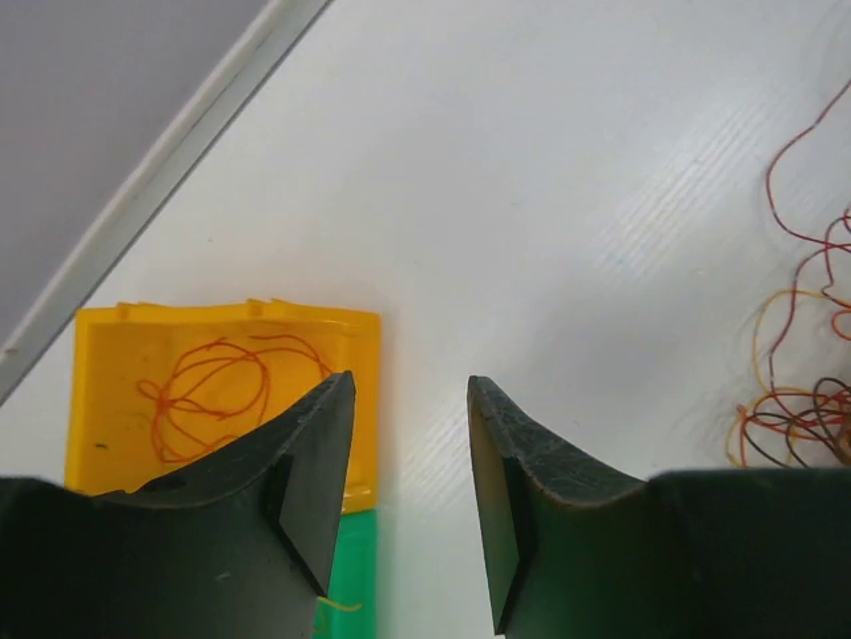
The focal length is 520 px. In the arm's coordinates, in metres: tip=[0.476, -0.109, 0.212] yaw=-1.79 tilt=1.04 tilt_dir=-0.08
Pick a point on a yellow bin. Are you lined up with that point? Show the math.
Yellow bin: at (173, 382)
Spot straight below the gripper: (491, 390)
Error right in the image: about -0.232 m
Error up in the image: about 0.009 m
Image right, in the arm's axes = (cos(yaw), sin(yaw)) = (cos(-1.79), sin(-1.79)) = (-0.217, -0.976)
Image up, in the arm's axes = (-sin(yaw), cos(yaw)) = (0.976, -0.217)
Move = error right * image right + error up * image up = -0.232 * (-0.217, -0.976) + 0.009 * (0.976, -0.217) = (0.059, 0.224) m
Goal = tip + move = (0.476, -0.109) + (0.059, 0.224) = (0.535, 0.115) m
Distance to move = sqrt(0.059^2 + 0.224^2) = 0.232 m
Lined up (within 0.02 m)? 0.232 >= 0.02, so no
